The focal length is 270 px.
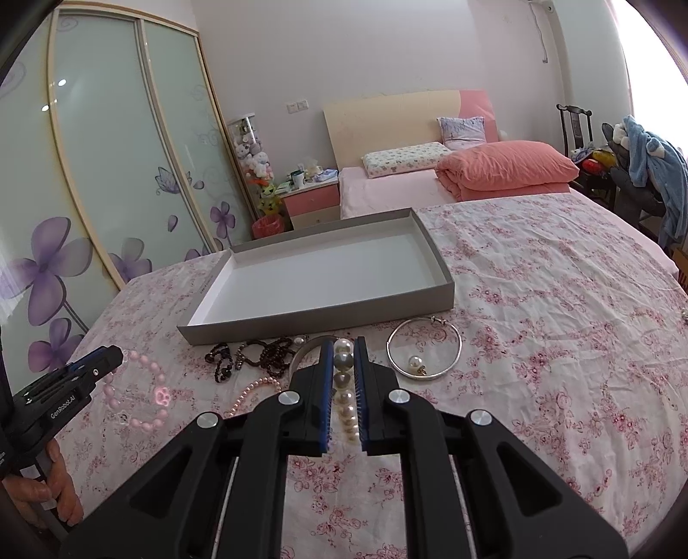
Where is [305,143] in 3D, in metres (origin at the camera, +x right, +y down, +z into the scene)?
(-0.329, -1.167, 2.065)

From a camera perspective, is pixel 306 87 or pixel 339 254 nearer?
pixel 339 254

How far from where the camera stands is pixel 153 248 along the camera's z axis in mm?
1122

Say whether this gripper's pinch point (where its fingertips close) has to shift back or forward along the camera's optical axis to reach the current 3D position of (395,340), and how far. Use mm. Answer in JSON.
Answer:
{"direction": "forward", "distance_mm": 115}

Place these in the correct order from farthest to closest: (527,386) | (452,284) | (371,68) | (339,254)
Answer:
(371,68) > (339,254) > (452,284) > (527,386)

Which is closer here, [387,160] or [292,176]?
[387,160]

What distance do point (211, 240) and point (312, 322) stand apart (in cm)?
164.3

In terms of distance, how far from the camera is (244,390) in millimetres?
230

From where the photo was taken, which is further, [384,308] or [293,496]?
[384,308]

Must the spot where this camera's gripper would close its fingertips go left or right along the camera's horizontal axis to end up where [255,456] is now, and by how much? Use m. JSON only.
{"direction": "left", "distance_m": 0.022}

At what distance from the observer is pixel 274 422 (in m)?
0.06

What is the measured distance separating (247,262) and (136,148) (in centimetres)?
127.7

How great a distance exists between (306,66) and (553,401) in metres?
2.44

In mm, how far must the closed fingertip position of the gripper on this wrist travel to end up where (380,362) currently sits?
111

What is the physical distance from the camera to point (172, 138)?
48.61 inches

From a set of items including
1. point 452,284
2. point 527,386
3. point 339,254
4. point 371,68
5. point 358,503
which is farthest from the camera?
point 371,68

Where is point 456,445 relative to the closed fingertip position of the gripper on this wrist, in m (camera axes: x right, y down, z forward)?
(0.030, 0.010, -0.071)

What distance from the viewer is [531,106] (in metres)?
1.70

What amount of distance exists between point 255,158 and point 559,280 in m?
2.20

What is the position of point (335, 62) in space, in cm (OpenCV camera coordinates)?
(-7.0, -178.1, 164.9)

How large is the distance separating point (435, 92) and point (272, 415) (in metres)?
2.44

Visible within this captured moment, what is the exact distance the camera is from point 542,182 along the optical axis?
3.063 feet

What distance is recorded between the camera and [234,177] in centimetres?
208.8

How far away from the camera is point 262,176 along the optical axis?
2.03 m

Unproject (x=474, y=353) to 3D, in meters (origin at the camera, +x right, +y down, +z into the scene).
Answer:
(0.115, 0.065, 0.207)

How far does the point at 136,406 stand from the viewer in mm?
226

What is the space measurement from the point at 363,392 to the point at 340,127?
2.25 m
